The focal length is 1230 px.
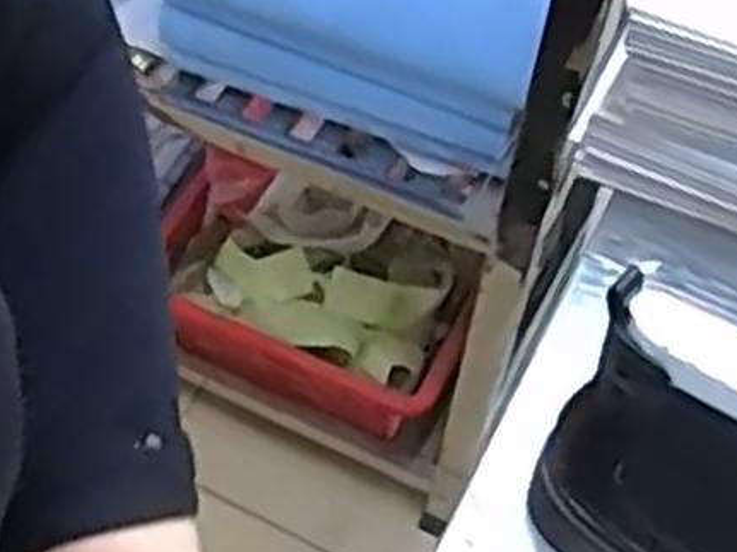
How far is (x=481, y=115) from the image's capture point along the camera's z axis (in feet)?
3.33

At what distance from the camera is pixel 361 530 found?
1.47 metres

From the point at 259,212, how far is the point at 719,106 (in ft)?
2.37

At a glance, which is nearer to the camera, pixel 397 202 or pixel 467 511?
pixel 467 511

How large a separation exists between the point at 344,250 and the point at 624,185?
24.59 inches

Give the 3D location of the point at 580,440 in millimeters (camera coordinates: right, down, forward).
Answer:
(100, 77, 597)

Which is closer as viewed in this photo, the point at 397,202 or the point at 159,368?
the point at 159,368

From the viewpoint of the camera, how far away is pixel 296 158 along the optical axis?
43.80 inches

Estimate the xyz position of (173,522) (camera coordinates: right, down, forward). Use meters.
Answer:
(-0.062, 0.078, 0.401)

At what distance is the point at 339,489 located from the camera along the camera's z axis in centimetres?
148.6

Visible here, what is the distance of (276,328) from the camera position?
1.34 metres

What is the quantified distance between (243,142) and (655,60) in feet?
1.62

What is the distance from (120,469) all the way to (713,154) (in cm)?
48.3

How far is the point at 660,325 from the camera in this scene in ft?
1.78

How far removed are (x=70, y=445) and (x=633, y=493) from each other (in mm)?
305

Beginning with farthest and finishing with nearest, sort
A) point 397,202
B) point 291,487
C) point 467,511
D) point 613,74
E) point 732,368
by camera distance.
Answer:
point 291,487 → point 397,202 → point 613,74 → point 467,511 → point 732,368

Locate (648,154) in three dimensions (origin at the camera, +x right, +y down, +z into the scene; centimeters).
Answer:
(17.7, -7.7, 77.7)

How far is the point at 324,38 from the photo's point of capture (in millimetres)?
1030

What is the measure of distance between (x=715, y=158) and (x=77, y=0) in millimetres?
481

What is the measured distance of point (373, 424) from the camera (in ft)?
4.60

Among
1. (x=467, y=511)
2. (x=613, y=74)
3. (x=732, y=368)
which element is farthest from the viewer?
(x=613, y=74)

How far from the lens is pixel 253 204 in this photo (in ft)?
4.51
